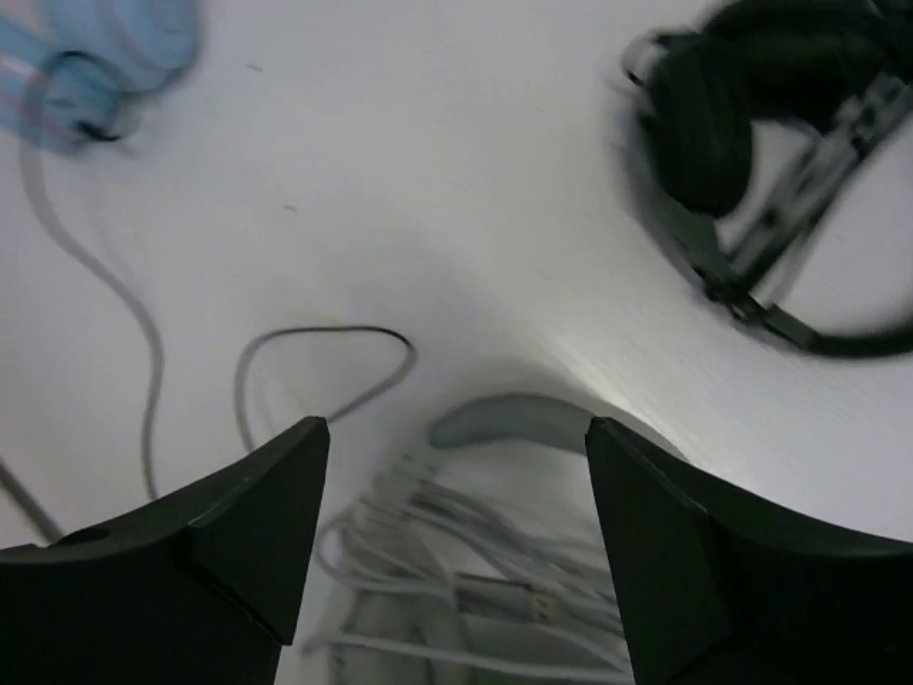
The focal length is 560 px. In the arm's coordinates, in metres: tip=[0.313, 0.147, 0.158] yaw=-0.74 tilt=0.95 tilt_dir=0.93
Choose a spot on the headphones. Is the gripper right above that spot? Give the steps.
Headphones: at (825, 64)
Where the gripper would land: (497, 415)
Error right in the picture ≈ 0.158 m
Error up in the picture ≈ 0.162 m
Picture right, in the arm's axes = (cos(yaw), sin(yaw)) = (cos(-0.74), sin(-0.74)) = (0.738, -0.674)
Picture up, in the arm's axes = (-sin(yaw), cos(yaw)) = (0.674, 0.738)
Move = error right × picture right + error up × picture up = 0.158 × (0.738, -0.674) + 0.162 × (0.674, 0.738) = (0.226, 0.013) m
New position = tip + move = (0.313, 0.147) + (0.226, 0.013) = (0.539, 0.160) m
Distance to move = √(0.226² + 0.013²) = 0.226 m
Lined up (within 0.02 m)? 0.226 ≥ 0.02, so no
